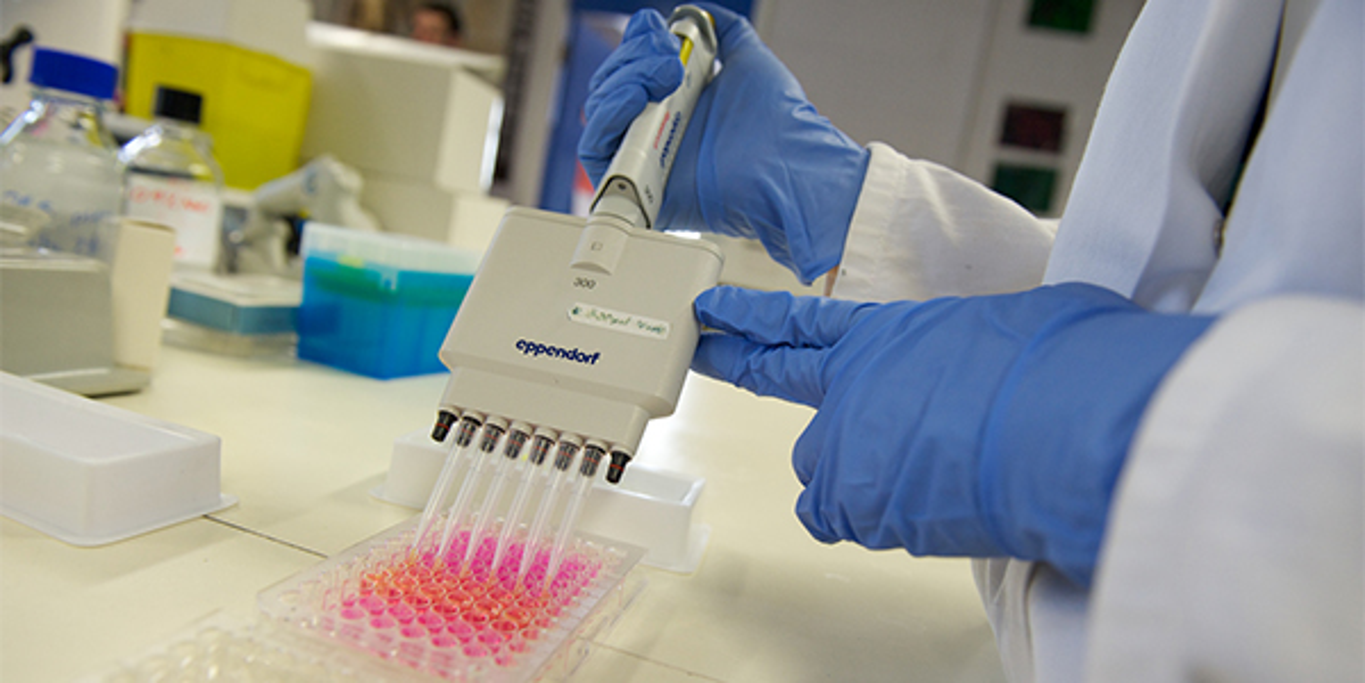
Is it the plastic bottle located at (178, 178) or the white container located at (601, 513) that's farther from the camera?
A: the white container
B: the plastic bottle
B
Going by depth from the camera, is the blue nitrile glove located at (952, 413) the nearer one relative to the blue tip box located at (378, 299)?
A: Yes
B: No
A
Of the two, the spot at (121, 354) and the spot at (1220, 155), which one is farther back?
A: the spot at (1220, 155)
B: the spot at (121, 354)
B
How far is the spot at (1081, 383) from me, looking through this camera?
A: 108.7 centimetres
B: 28.4 centimetres
C: 55.6 centimetres
D: 212.8 centimetres
B
Depth to the spot at (1243, 410), please.
A: 14.1 centimetres
B: 8.1 centimetres
C: 4.6 centimetres
D: 24.7 centimetres
D
